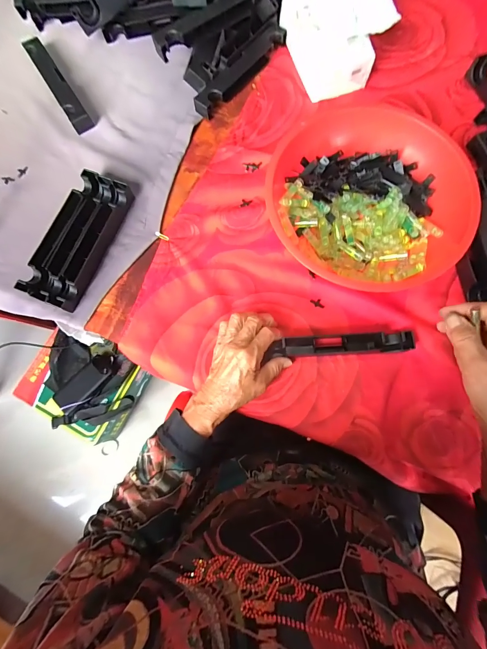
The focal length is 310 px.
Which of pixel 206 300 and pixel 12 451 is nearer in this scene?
pixel 206 300

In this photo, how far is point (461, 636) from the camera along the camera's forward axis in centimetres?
21.8

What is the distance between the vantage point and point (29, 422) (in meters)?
1.105

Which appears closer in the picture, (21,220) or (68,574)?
(68,574)

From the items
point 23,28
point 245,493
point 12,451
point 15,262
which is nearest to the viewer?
point 245,493

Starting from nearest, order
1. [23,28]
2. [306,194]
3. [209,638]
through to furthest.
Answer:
[209,638] < [306,194] < [23,28]

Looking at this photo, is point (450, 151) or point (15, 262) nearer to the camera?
point (450, 151)

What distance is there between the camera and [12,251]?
464 millimetres

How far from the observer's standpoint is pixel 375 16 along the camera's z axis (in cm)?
42.0

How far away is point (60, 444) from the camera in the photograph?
1.194 metres

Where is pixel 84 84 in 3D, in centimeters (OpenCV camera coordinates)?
(-26.6, -40.2, 51.9)

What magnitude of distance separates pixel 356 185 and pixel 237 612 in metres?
0.461

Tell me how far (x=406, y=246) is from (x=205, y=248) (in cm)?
27.3

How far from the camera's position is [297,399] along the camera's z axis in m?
0.397

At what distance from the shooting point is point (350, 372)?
0.402 m

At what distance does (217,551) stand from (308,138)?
1.542 feet

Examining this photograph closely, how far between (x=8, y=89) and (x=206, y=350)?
560 mm

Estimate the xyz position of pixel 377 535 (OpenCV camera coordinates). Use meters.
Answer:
(0.136, 0.215, 0.315)

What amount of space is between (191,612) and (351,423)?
258 mm

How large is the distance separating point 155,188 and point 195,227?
0.290 feet

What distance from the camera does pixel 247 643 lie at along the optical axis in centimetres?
18.2

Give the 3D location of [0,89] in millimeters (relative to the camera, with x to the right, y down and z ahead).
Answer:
(-408, -395, 518)

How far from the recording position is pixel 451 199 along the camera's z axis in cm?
39.3
